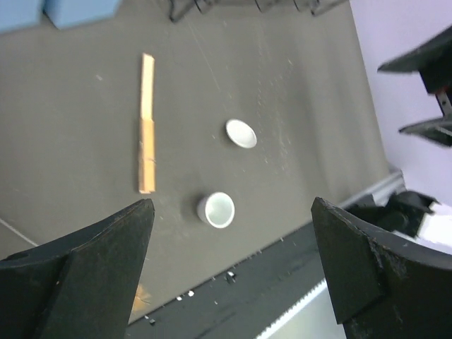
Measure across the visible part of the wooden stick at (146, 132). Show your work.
Real size ≈ 17.8 cm
Edge pixels: (146, 54), (146, 193)
Size in the image = 193 - 54 = 139 px
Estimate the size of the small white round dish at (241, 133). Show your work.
Real size ≈ 5.6 cm
Edge pixels: (227, 120), (253, 146)
Size in the image = sqrt((253 - 227)^2 + (146 - 120)^2) = 37 px
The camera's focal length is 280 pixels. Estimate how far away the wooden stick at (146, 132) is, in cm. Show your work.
Depth = focal length * real size / size in the image = 280 * 17.8 / 139 = 35.9 cm
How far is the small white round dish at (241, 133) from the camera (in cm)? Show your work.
Depth = focal length * real size / size in the image = 280 * 5.6 / 37 = 42.4 cm
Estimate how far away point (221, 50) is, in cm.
44.1
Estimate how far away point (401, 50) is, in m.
0.728
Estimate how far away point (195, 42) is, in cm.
41.2
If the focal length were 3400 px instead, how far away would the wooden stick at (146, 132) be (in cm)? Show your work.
Depth = focal length * real size / size in the image = 3400 * 17.8 / 139 = 435.4 cm
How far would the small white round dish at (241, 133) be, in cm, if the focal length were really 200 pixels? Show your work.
Depth = focal length * real size / size in the image = 200 * 5.6 / 37 = 30.3 cm
